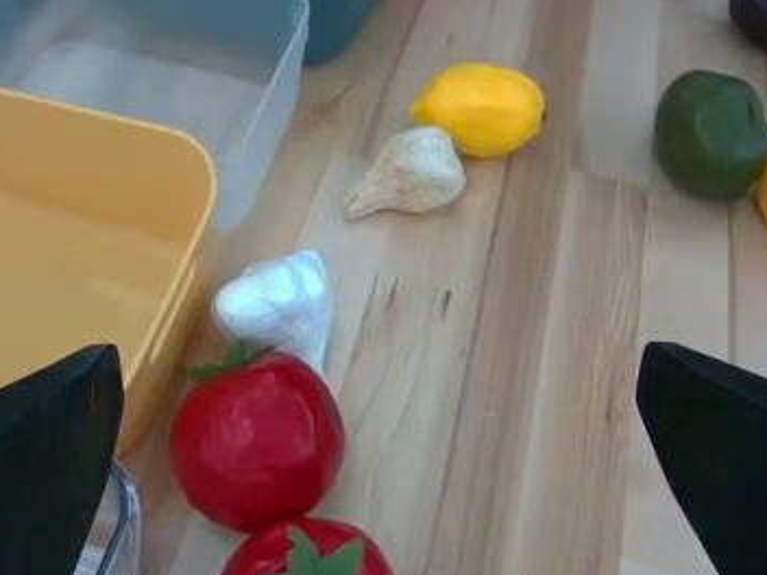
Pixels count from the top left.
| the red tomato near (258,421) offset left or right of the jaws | left by 3.1cm |
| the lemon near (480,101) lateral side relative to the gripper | right |
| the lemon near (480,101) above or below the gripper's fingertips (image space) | above |
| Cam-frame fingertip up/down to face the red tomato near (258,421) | down |
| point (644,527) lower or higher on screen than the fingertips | lower |
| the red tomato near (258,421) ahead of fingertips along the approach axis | 12.2cm |
